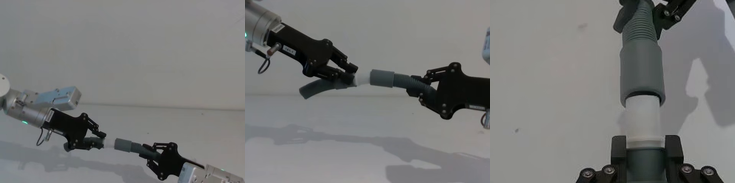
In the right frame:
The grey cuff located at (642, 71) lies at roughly 0.183 m from the camera.
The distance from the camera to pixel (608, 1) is 0.436 m.
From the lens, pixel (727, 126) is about 0.279 m away.
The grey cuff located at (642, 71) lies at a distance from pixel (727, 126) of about 0.143 m.
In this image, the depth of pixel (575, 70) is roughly 0.393 m.
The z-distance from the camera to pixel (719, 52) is 0.322 m.
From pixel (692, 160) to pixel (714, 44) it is 0.139 m.
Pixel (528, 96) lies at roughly 0.405 m from the camera.
